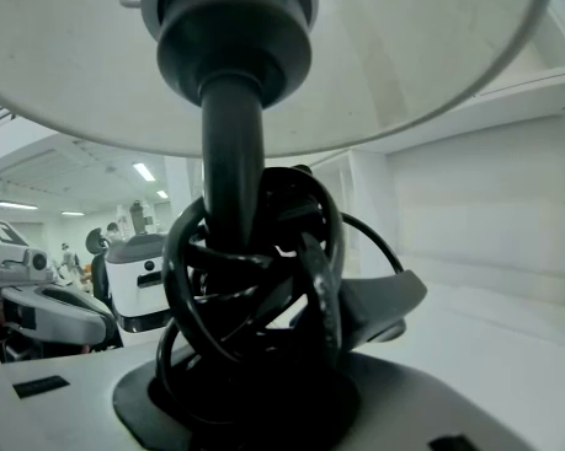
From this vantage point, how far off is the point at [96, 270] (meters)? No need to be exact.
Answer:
approximately 0.77 m
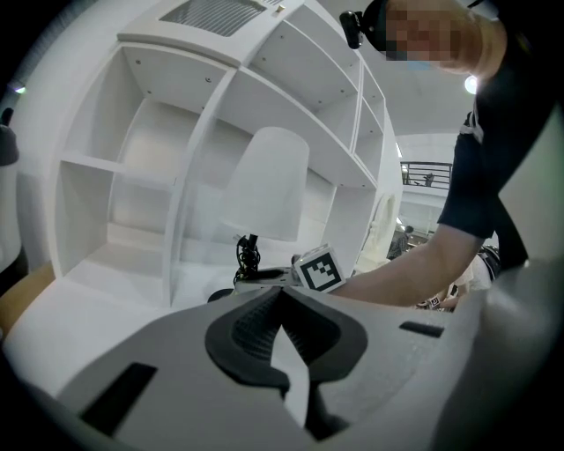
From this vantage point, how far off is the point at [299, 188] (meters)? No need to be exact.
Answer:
approximately 0.20 m
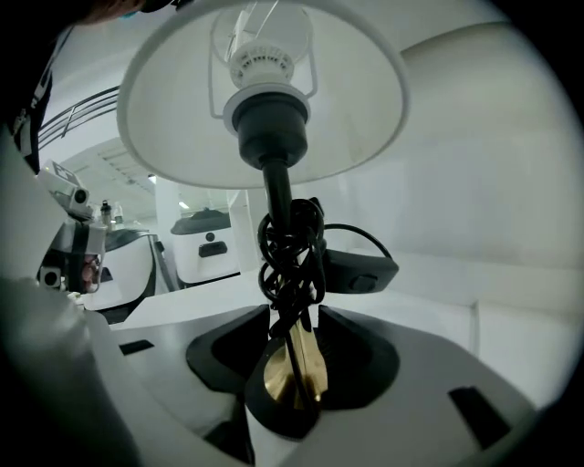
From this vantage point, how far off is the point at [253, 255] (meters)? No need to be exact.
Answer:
approximately 0.48 m
